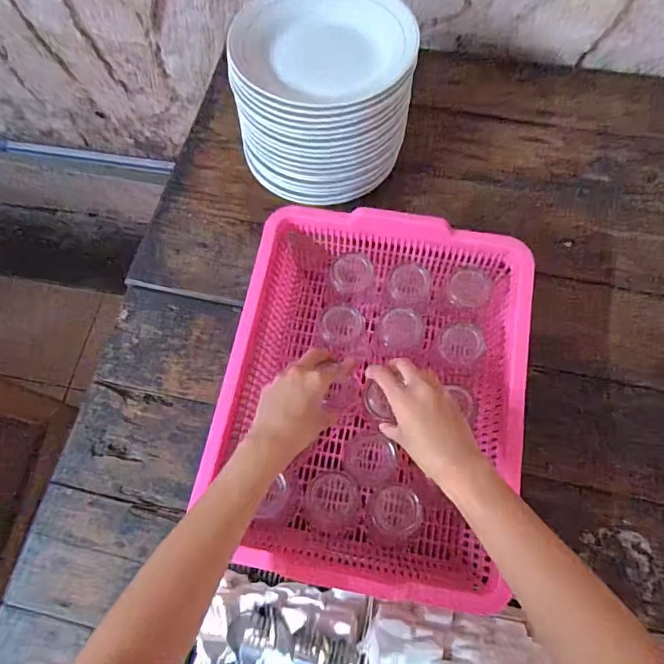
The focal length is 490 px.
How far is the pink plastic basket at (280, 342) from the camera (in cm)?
56.0
